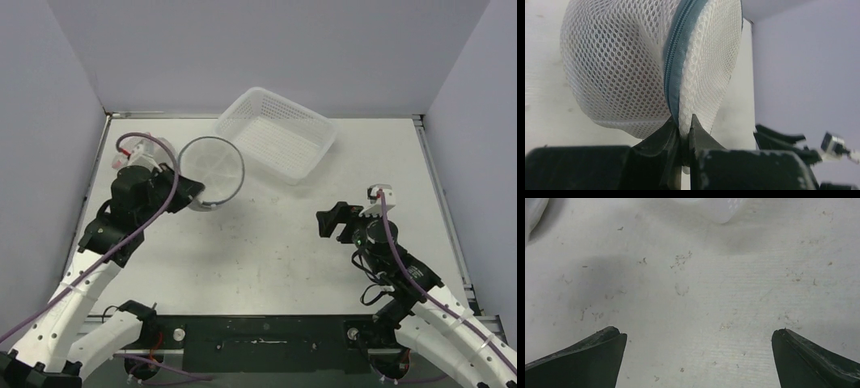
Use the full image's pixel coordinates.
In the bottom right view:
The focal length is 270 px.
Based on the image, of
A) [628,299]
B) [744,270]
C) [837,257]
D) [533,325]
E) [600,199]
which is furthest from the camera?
[600,199]

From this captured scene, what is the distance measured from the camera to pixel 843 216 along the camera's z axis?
332 mm

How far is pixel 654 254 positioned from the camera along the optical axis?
0.437 m

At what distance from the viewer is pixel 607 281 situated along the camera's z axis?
45.6 centimetres

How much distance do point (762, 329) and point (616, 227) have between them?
12.78 inches

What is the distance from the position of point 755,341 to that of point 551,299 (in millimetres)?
375

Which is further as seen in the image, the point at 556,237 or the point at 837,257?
the point at 556,237

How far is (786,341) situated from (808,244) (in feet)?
0.823

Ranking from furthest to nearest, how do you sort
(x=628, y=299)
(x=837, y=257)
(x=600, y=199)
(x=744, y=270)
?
(x=600, y=199) → (x=628, y=299) → (x=744, y=270) → (x=837, y=257)

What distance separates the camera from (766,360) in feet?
1.002

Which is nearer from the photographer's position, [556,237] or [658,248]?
[658,248]

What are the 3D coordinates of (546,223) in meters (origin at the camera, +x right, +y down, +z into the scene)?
(-0.312, -0.148, 0.597)

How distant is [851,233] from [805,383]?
284 mm

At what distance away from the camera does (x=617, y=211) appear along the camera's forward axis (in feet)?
1.688

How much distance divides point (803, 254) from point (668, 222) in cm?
22.1

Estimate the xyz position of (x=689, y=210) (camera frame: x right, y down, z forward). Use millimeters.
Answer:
(-4, -132, 442)

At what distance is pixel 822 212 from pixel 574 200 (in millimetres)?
492

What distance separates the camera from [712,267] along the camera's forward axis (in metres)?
0.382

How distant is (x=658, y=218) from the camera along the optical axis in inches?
18.27

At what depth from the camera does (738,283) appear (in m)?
0.356

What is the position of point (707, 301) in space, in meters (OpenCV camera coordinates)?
(0.020, 0.012, 0.366)

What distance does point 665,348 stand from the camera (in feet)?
1.194

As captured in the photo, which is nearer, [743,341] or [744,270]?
[743,341]
